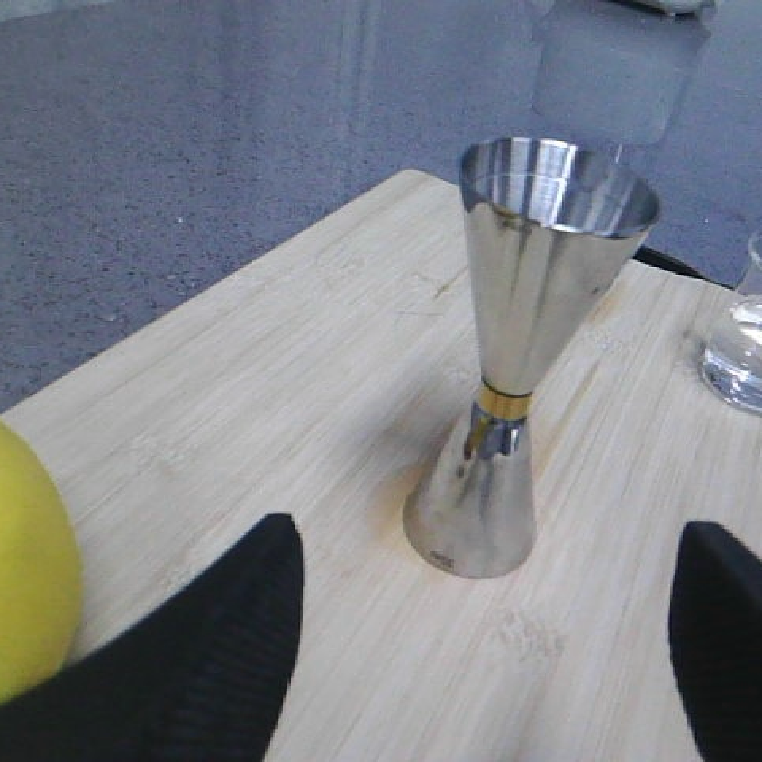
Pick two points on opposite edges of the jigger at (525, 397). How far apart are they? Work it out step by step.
Real size ≈ 12.2 cm
Edge pixels: (496, 575), (567, 143)
Size in pixels = √((567 − 496)² + (575 − 143)²) = 438 px
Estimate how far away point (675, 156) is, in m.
0.595
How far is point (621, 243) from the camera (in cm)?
16.6
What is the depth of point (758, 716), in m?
0.086
